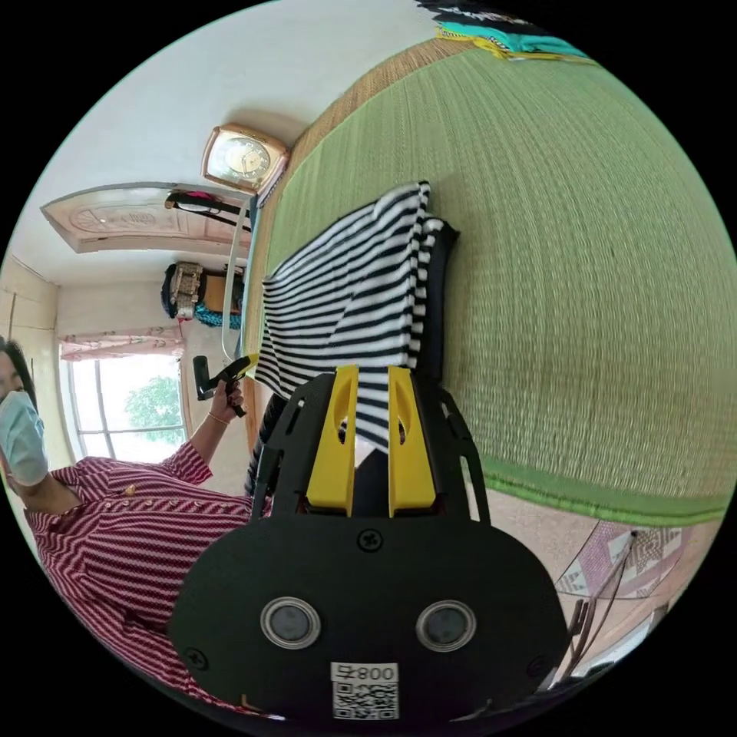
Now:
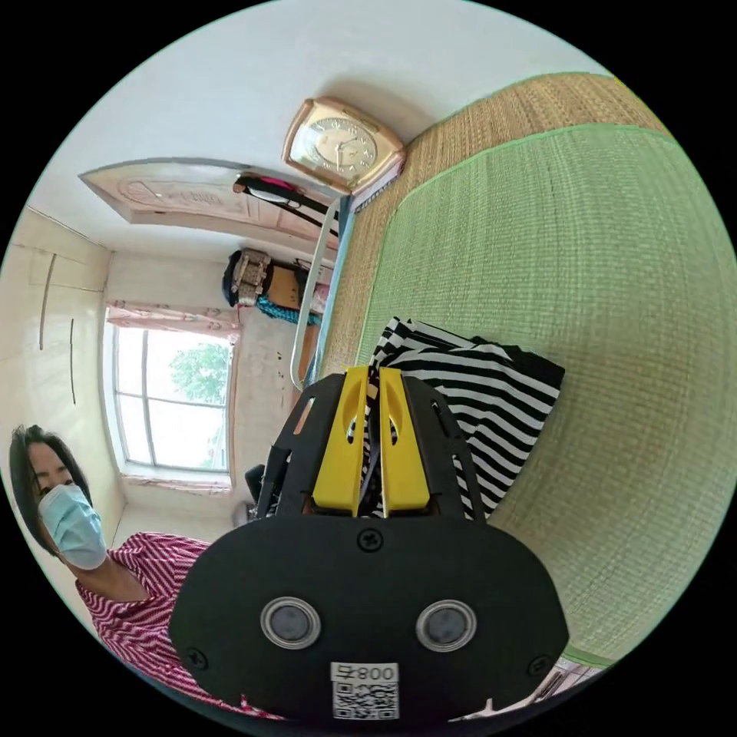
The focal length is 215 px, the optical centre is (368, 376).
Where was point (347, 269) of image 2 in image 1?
[256, 256]
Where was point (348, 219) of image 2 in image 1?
[256, 214]
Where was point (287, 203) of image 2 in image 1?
[209, 210]
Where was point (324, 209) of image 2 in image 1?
[238, 211]
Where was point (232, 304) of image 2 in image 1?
[173, 316]
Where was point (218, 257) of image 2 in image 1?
[156, 276]
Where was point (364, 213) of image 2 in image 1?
[265, 206]
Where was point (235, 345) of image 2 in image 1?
[181, 360]
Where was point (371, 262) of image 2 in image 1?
[268, 237]
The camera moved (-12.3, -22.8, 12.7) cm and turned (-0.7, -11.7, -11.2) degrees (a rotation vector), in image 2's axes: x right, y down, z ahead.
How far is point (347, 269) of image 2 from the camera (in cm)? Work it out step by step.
In image 1: (256, 256)
Lens distortion: too large to triangulate
Depth ≈ 63.5 cm
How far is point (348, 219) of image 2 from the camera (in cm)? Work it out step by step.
In image 1: (256, 214)
Lens distortion: too large to triangulate
Depth ≈ 67.3 cm
